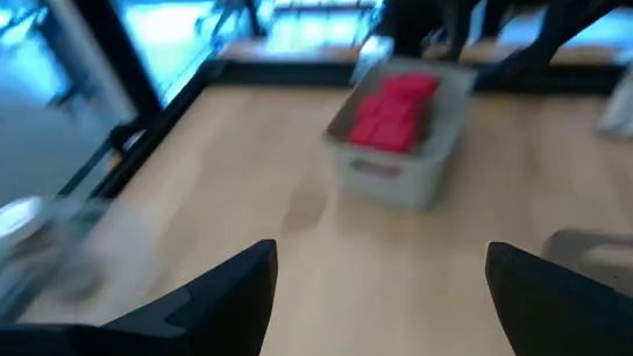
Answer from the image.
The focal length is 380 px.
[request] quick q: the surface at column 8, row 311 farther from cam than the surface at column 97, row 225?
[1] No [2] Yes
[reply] [1] No
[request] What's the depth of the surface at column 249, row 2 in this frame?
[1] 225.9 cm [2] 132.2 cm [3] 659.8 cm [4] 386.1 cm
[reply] [1] 225.9 cm
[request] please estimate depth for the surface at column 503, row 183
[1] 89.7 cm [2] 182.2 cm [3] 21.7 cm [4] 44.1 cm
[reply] [4] 44.1 cm
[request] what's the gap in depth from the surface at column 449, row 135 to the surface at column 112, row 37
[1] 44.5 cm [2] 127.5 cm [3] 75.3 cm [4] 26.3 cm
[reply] [3] 75.3 cm
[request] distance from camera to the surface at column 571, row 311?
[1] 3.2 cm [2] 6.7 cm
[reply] [2] 6.7 cm
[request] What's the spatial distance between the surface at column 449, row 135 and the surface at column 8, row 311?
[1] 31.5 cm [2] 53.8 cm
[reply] [2] 53.8 cm
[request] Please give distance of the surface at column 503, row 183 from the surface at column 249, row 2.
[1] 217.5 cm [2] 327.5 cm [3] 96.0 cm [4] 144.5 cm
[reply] [1] 217.5 cm
